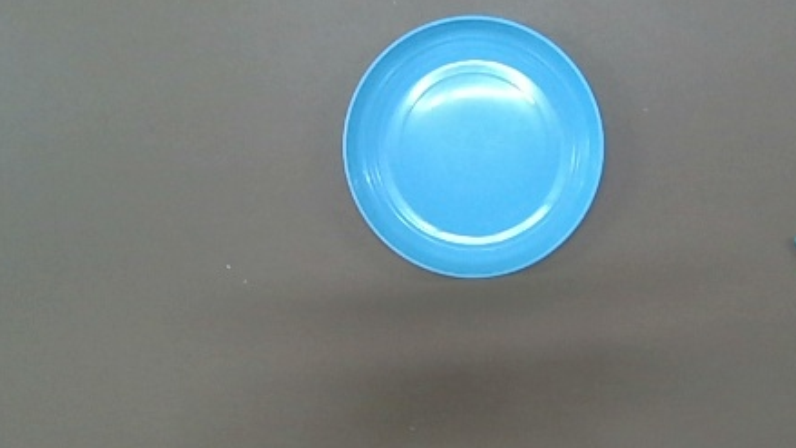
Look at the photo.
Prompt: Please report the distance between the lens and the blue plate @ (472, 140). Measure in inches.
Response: 21.6

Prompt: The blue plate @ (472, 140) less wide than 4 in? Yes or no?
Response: No.

